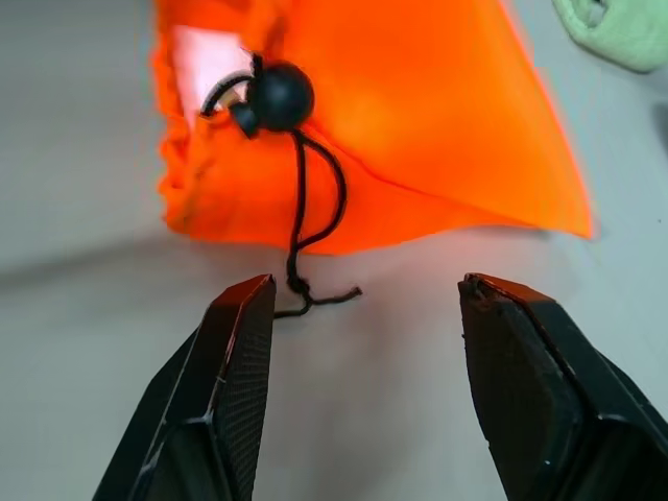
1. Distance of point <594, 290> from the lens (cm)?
About 22.2cm from the camera.
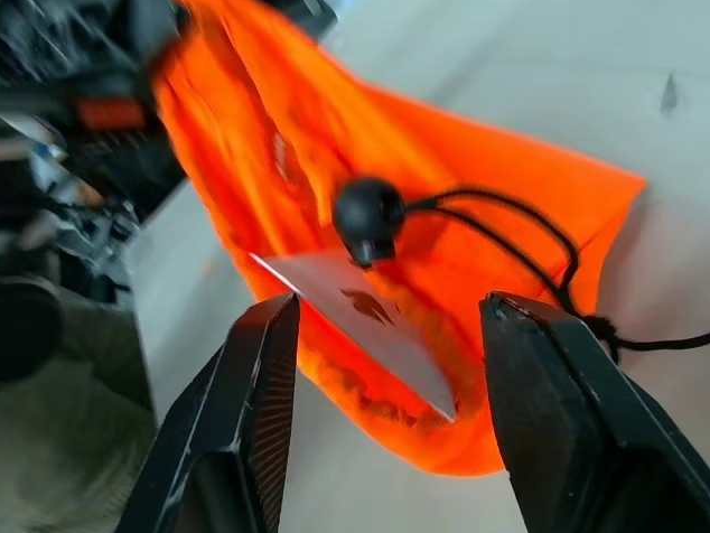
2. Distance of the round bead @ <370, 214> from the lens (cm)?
About 12.6cm from the camera.
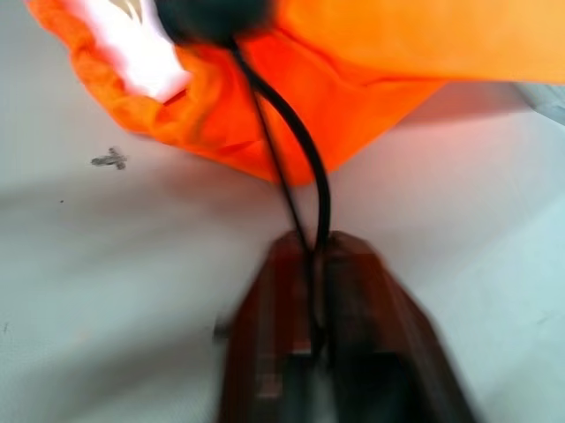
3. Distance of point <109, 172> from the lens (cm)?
About 10.3cm from the camera.
